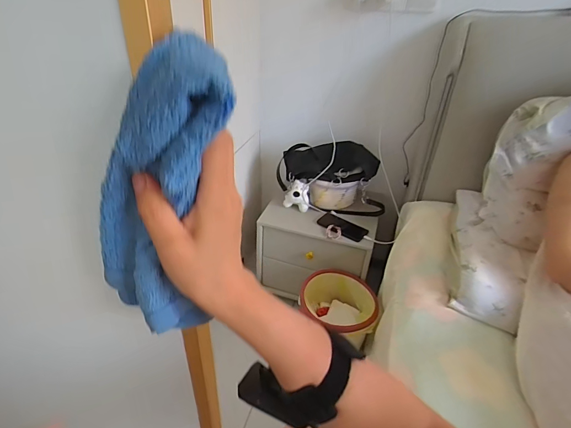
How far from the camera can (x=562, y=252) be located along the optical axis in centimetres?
86.0

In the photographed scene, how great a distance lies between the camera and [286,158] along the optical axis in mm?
1334

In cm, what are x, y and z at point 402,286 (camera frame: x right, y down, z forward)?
(31.1, 19.6, 96.9)

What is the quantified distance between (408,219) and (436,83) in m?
0.421

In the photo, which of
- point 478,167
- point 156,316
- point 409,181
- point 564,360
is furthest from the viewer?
point 409,181

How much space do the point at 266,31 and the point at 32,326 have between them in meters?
1.089

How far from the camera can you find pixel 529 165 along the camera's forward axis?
0.957m

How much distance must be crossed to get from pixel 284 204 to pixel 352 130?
365 mm

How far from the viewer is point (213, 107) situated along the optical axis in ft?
0.593

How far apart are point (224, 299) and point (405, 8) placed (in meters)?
1.146

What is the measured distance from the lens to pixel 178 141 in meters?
0.195

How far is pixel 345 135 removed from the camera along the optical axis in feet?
4.221

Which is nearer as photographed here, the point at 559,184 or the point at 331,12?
the point at 559,184

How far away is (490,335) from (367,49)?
84.2 centimetres

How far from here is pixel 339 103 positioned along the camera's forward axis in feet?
3.851

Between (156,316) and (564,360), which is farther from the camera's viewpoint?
(564,360)

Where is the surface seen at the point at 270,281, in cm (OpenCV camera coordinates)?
(-6.2, 26.5, 136.1)

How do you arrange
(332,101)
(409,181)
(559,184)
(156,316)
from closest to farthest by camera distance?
(156,316)
(559,184)
(332,101)
(409,181)

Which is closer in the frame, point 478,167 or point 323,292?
point 478,167

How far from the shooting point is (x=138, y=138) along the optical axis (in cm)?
19.0

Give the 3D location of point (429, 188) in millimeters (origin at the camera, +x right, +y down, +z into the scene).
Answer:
(469, -82, 1190)

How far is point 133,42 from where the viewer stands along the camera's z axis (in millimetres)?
185

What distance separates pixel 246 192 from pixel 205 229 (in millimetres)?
1297
